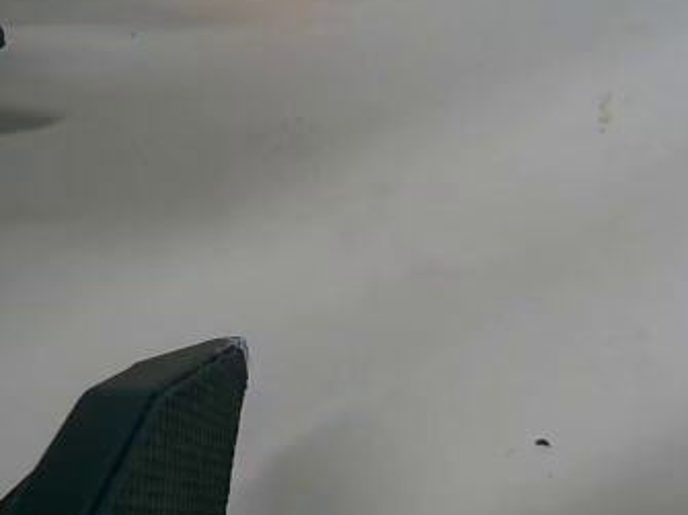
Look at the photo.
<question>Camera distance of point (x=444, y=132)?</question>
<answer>18.9 centimeters</answer>
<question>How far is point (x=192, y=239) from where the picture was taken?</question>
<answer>16.8 centimeters</answer>
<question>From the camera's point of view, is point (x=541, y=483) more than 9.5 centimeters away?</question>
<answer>yes</answer>
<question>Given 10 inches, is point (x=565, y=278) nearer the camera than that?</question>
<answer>yes</answer>
